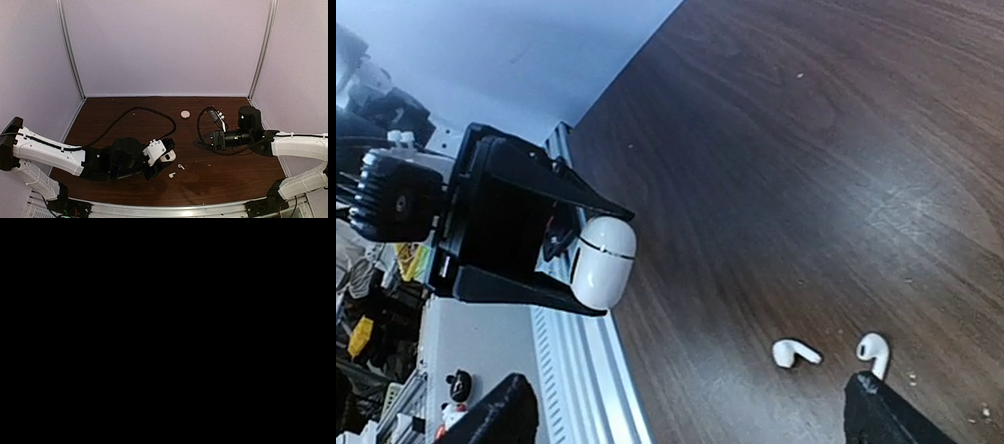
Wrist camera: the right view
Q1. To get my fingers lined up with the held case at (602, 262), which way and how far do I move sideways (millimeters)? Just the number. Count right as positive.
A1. -37

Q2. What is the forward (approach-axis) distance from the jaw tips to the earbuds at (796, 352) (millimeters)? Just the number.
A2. 133

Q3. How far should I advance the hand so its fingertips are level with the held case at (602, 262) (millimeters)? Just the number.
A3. 99

